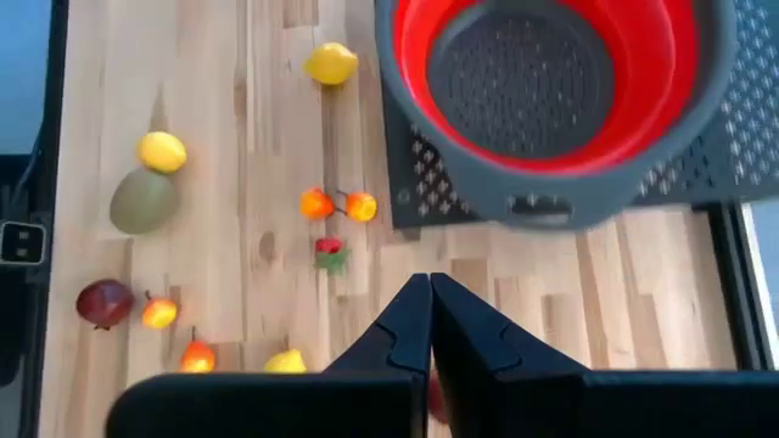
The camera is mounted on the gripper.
Input: I'm about to grab the small orange fruit at [318, 207]. How wide is it? (Unit: m) Leave out the unit.
Output: 0.033
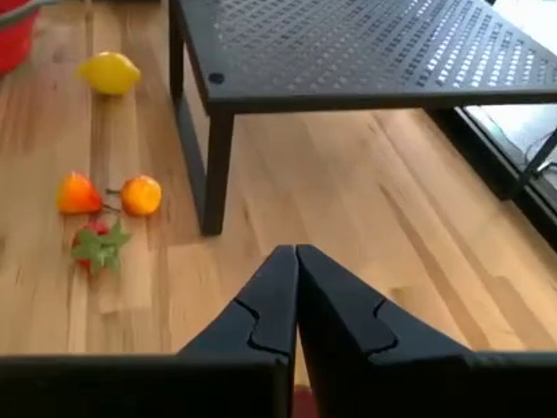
Input: I'm about to grab the yellow lemon at [108, 70]. How wide is it? (Unit: m) Leave out the unit.
Output: 0.044
